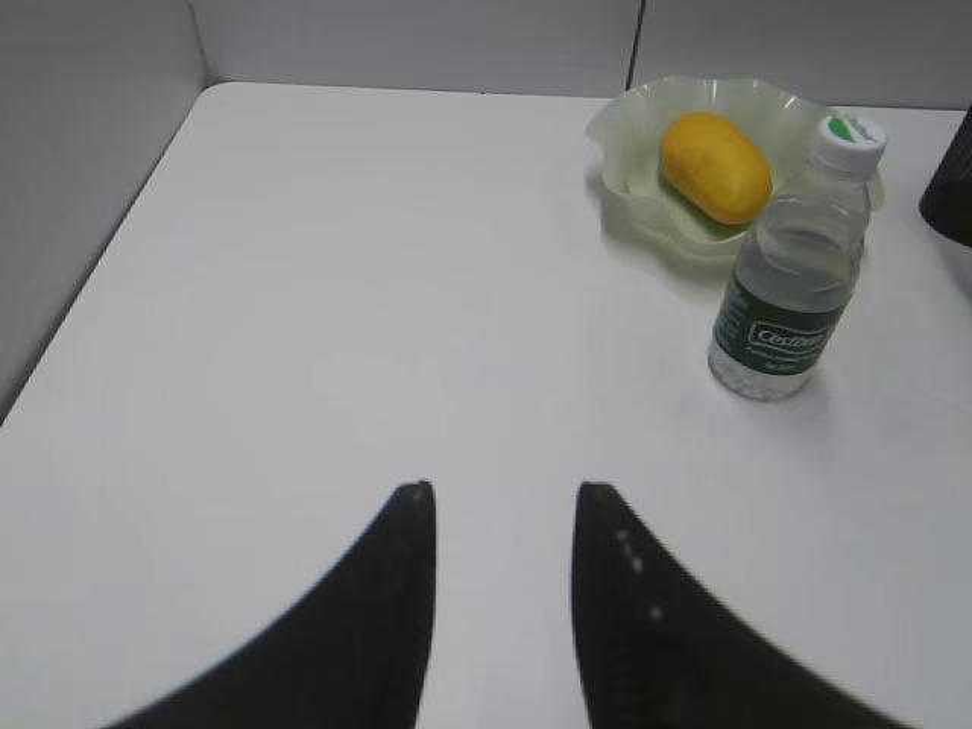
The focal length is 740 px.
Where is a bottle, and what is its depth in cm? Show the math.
Position in the image: (798, 261)
Edges: (743, 393), (862, 117)
Apparent span = √((862 − 743)² + (393 − 117)²) = 301 px
Actual span ≈ 16.7 cm
Distance = focal length × actual span ÷ apparent span = 740 × 16.7 ÷ 301 = 41.1 cm
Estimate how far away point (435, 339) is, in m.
0.478
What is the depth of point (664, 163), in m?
0.585
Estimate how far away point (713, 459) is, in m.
0.420
